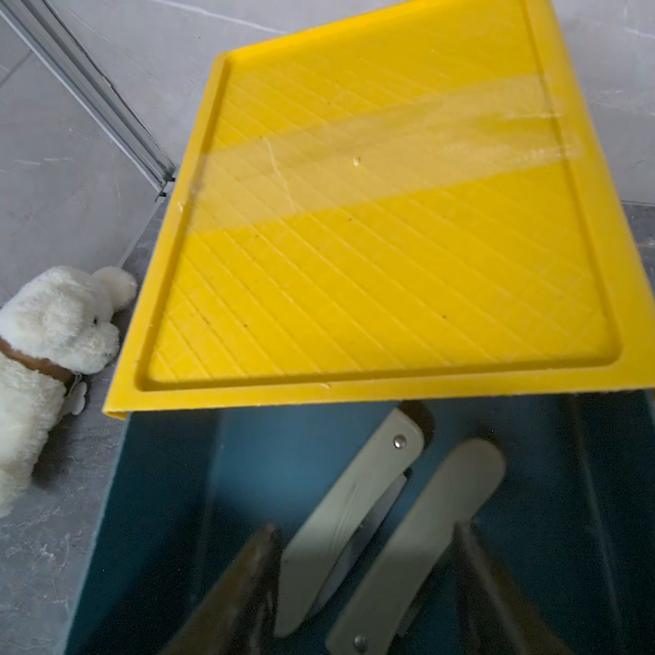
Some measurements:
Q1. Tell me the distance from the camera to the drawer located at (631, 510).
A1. That's 120 mm.

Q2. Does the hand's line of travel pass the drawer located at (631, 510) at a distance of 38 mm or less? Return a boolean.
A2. False

